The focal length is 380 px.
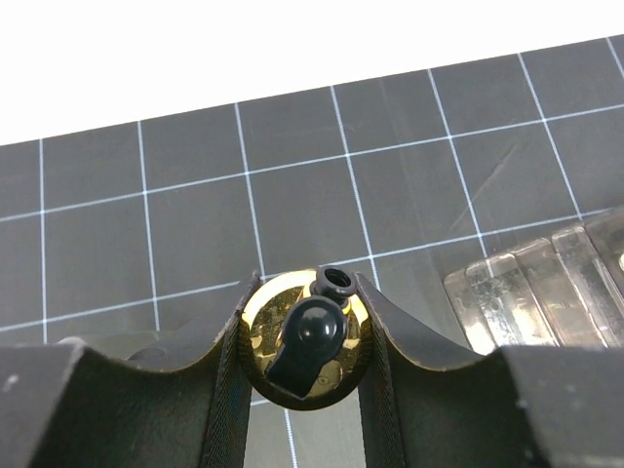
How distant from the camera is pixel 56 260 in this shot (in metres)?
0.367

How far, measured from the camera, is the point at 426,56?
417mm

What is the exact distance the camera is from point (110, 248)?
1.213ft

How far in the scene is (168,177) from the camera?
387 mm

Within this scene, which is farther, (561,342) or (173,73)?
(173,73)

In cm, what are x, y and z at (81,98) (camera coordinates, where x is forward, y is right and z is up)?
(39.0, -23.8, 14.1)

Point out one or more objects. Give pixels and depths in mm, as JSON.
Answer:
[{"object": "black lever cap", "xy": [303, 343], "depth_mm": 86}]

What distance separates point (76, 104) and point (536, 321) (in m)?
0.501

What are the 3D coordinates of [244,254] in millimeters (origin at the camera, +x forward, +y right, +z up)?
(368, -66, -18)

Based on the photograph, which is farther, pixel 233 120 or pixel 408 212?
pixel 233 120

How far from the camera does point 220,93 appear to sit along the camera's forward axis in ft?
1.327

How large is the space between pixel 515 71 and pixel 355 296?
419 mm

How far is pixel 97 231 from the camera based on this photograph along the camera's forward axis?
1.227ft

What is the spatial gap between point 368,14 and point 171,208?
291 mm

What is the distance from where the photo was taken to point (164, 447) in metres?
0.057

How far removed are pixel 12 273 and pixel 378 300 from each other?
0.398m

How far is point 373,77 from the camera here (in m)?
0.415
